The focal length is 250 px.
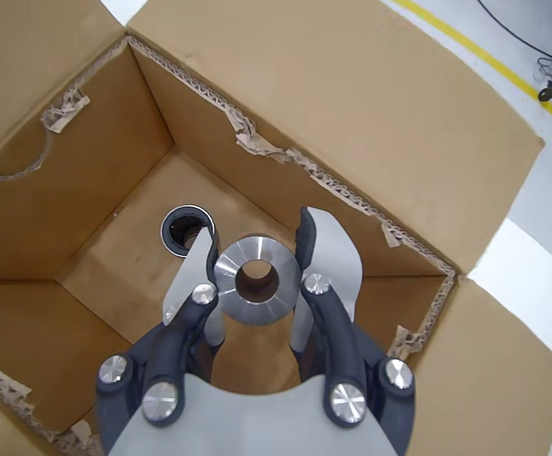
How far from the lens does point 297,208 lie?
0.242 metres

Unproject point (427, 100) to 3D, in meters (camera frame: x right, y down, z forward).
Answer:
(0.103, -0.087, 0.169)

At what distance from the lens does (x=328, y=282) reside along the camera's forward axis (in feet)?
0.265

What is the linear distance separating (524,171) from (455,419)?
6.85 inches

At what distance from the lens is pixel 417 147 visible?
168mm

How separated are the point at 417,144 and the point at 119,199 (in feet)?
0.997

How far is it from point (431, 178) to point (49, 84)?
0.263 metres

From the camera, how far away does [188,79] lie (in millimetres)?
172

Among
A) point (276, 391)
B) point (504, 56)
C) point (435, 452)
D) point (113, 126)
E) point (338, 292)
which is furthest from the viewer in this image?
point (504, 56)

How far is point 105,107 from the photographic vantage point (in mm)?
190

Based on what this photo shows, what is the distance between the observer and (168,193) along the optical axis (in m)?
0.302

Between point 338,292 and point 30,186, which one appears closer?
point 338,292

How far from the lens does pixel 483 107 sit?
0.558 feet

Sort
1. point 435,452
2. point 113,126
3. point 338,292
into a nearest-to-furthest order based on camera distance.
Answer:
point 338,292, point 435,452, point 113,126

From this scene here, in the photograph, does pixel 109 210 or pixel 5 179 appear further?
pixel 109 210

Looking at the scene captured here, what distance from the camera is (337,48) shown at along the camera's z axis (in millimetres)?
168

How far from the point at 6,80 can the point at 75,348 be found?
207mm

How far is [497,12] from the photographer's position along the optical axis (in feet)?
5.084

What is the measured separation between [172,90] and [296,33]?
0.103 metres

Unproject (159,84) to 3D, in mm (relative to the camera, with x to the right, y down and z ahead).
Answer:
(-97, -119, 197)

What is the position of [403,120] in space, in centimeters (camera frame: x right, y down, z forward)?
(8.5, -7.3, 16.8)
